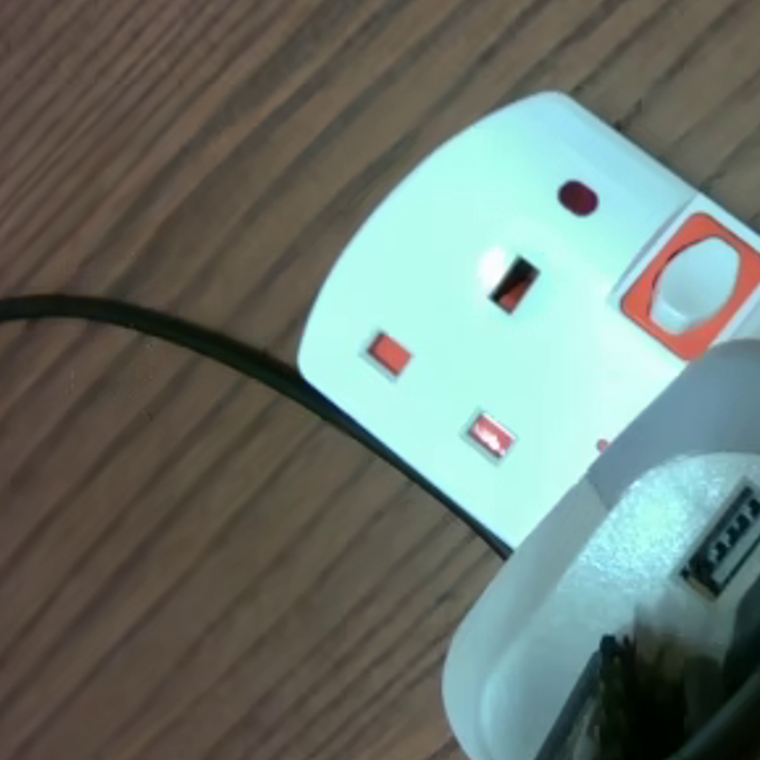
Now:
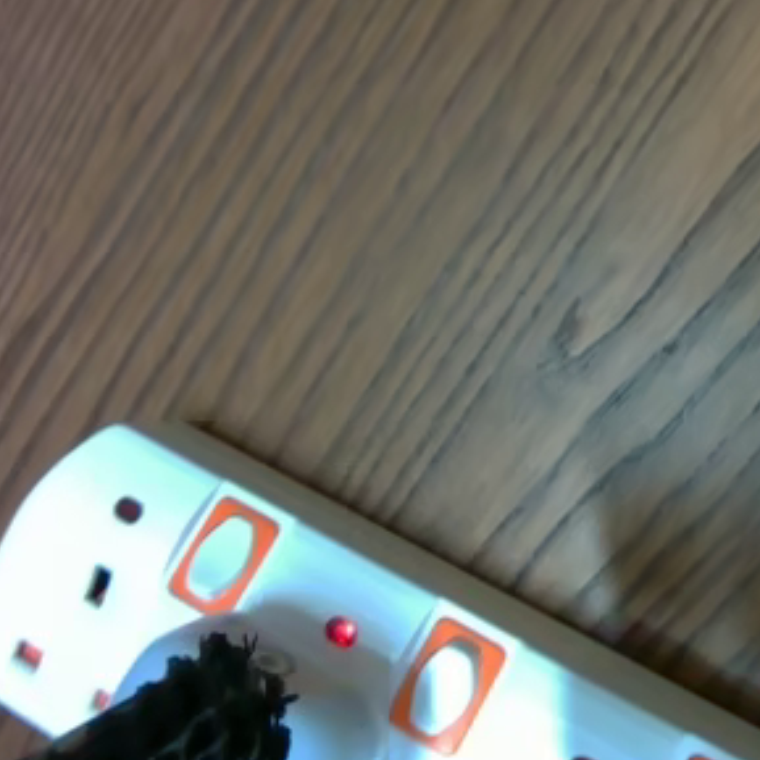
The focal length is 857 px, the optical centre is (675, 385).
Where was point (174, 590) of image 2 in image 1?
[628, 310]
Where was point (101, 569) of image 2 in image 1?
[522, 264]
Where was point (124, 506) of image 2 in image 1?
[572, 192]
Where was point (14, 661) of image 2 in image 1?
[363, 359]
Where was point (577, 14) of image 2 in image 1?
out of view
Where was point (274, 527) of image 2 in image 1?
out of view
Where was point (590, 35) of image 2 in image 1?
out of view
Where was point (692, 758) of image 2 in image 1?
out of view
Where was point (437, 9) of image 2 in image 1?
out of view
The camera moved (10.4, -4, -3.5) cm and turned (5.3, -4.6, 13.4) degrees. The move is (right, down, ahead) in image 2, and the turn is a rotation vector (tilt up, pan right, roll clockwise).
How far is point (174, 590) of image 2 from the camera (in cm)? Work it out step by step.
Same point in image 1: (628, 310)
Lens distortion: small
With the camera's turn undone = (628, 310) rotated by (-5.3, 4.6, -13.4) degrees = (690, 394)
Shift in x = 690 − 174 = 516 px
Pixels from centre = 690 − 675 = 15 px
Depth = (focal length × move right − pixels from centre × move ahead) ÷ shift = (857 × 10.4 − 15 × (-3.5)) ÷ 516 = (8912.8 − (-52.5)) ÷ 516 = 8965.3 ÷ 516 = 17.4 cm
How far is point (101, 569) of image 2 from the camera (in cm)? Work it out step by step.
Same point in image 1: (522, 264)
Lens distortion: too large to triangulate
Depth by eye ≈ 17.6 cm
